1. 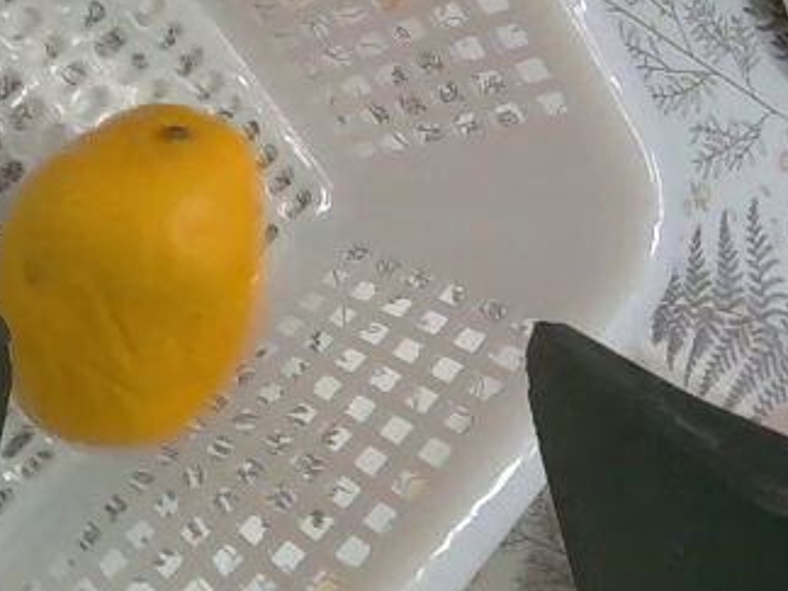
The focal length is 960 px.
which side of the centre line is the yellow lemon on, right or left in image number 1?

left

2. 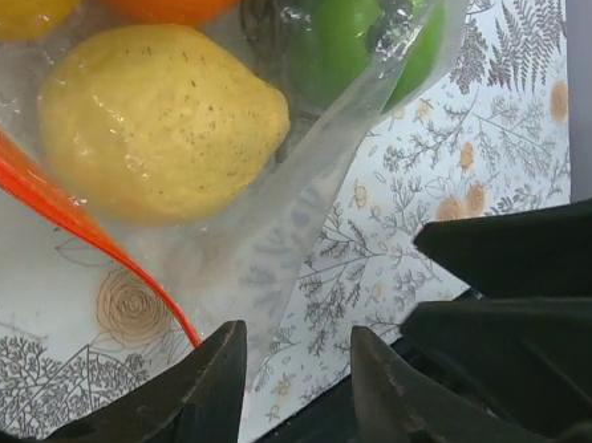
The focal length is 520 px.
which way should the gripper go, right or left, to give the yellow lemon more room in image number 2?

right

